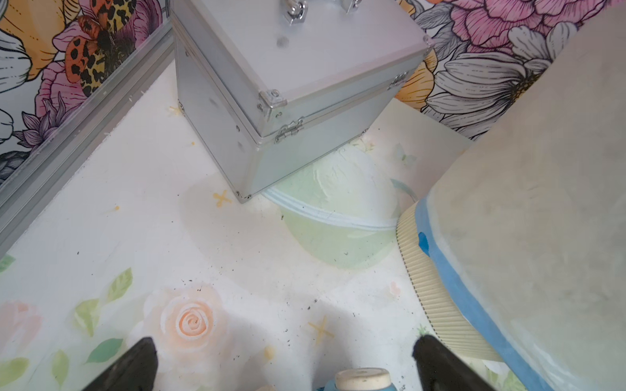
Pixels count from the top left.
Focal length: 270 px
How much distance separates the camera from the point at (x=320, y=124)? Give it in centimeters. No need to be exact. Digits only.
30
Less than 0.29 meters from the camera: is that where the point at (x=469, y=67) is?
nope
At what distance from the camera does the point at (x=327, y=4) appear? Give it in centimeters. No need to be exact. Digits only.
29
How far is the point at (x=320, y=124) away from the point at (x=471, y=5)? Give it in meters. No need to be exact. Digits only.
0.32
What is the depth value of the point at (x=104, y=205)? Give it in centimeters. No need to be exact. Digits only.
27
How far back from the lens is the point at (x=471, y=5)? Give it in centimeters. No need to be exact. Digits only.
42
